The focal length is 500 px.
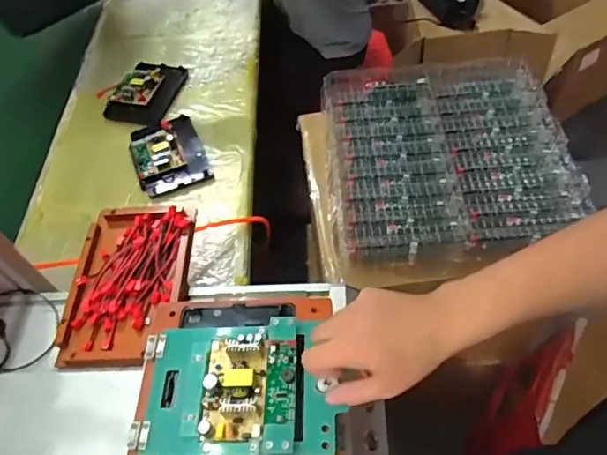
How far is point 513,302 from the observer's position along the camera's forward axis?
421mm

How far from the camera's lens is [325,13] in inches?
48.94

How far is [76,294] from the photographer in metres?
0.628

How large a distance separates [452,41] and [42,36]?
1040mm

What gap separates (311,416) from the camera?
47.3cm

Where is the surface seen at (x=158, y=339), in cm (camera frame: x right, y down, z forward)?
(-15.6, 12.0, 53.3)

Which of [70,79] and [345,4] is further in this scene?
[345,4]

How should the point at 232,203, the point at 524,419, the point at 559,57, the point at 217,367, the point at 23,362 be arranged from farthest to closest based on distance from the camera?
the point at 559,57, the point at 524,419, the point at 232,203, the point at 23,362, the point at 217,367

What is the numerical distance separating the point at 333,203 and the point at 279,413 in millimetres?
371

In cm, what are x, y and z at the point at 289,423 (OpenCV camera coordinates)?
(-1.3, 18.3, 46.2)

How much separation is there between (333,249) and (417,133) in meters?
0.259

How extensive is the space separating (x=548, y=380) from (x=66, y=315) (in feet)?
3.023

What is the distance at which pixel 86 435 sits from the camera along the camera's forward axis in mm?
529

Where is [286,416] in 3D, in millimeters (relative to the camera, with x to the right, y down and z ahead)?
(-16, 181, 473)

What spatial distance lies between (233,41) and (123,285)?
762 millimetres

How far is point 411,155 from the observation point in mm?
817

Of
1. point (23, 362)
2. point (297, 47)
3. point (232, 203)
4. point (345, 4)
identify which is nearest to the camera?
point (23, 362)

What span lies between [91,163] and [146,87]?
20.2cm

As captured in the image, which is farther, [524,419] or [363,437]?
[524,419]

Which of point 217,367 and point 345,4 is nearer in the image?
point 217,367

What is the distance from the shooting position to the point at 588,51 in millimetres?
1630

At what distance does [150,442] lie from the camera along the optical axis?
47.5 cm

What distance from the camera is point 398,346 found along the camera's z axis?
432 mm
